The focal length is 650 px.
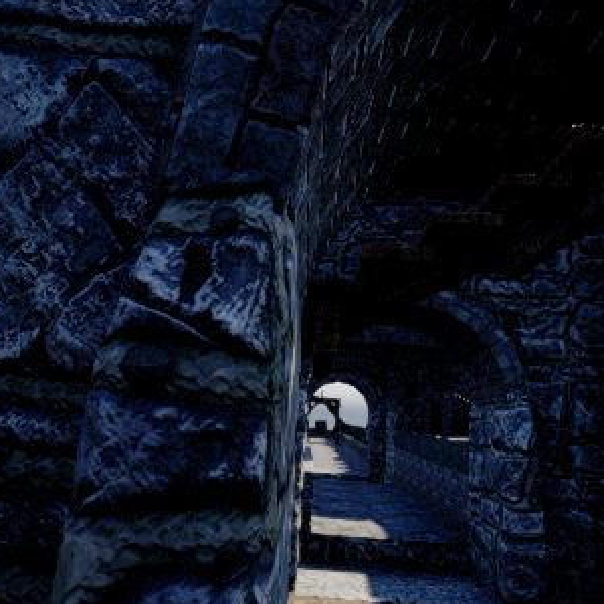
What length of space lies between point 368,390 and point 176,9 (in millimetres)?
27944

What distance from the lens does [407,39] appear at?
2.09 metres

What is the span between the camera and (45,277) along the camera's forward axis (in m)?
1.44

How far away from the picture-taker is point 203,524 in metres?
1.15

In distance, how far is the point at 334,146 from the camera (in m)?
2.10

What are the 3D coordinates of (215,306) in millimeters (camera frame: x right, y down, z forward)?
(-175, 9, 1265)

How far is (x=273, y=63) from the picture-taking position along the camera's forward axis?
4.74 ft

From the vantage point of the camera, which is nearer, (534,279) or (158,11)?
(158,11)

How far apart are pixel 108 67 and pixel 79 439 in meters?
0.88

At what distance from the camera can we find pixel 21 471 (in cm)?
137

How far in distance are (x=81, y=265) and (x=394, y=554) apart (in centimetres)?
1053

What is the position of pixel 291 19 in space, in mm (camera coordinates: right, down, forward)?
(-27, -626, 1452)

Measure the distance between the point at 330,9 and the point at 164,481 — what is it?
3.50ft

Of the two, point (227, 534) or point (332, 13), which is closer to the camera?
point (227, 534)

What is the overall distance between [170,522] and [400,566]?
10.6m

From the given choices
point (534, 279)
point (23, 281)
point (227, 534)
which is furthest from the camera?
point (534, 279)

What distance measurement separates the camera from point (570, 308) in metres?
9.50

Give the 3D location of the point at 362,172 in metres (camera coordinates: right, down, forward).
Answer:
(0.27, -0.59, 3.00)

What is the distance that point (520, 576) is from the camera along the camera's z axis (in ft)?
28.3

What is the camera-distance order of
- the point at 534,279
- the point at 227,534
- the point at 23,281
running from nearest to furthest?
the point at 227,534, the point at 23,281, the point at 534,279

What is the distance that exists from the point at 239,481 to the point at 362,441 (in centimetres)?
3821

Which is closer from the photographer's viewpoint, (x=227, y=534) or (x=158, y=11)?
(x=227, y=534)

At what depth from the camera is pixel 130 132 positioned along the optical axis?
150 cm
